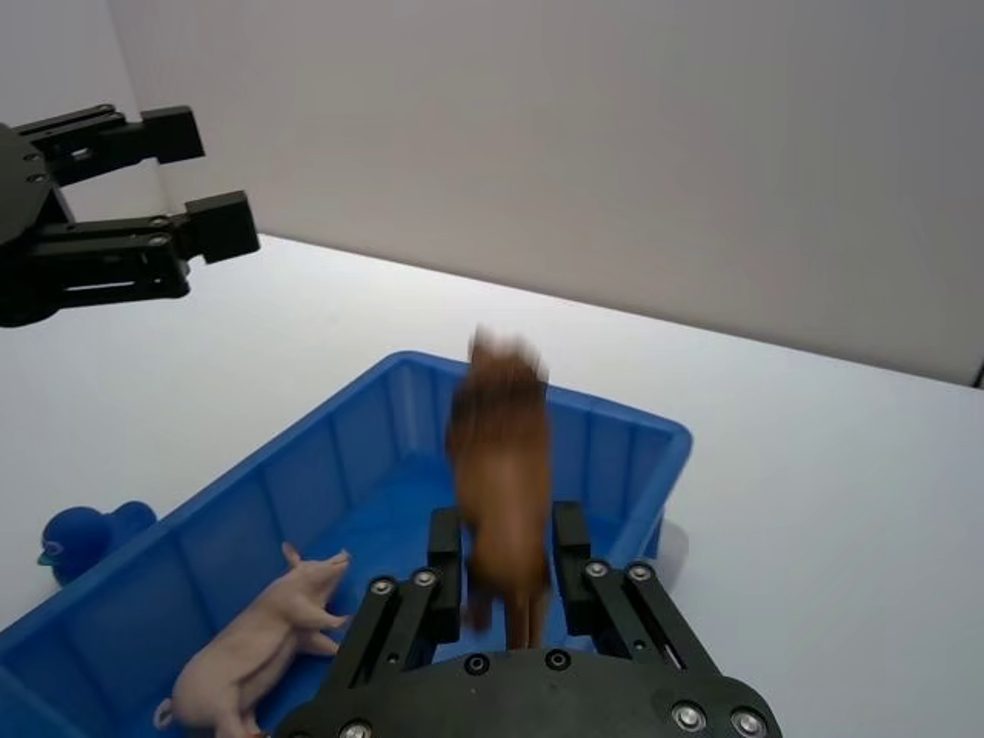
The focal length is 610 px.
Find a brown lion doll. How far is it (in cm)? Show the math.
Location: (501, 454)
Edge pixels: (455, 488), (549, 488)
Size in pixels = 549 − 455 = 94 px
Physical size ≈ 2.5 cm
Depth = focal length × physical size / size in pixels = 610 × 2.5 / 94 = 16.2 cm
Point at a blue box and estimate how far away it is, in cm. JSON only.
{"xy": [631, 420], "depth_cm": 29.2}
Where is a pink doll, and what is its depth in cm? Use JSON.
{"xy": [262, 640], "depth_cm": 23.1}
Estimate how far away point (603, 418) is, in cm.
30.0
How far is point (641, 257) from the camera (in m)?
0.52
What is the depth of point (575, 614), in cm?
13.9
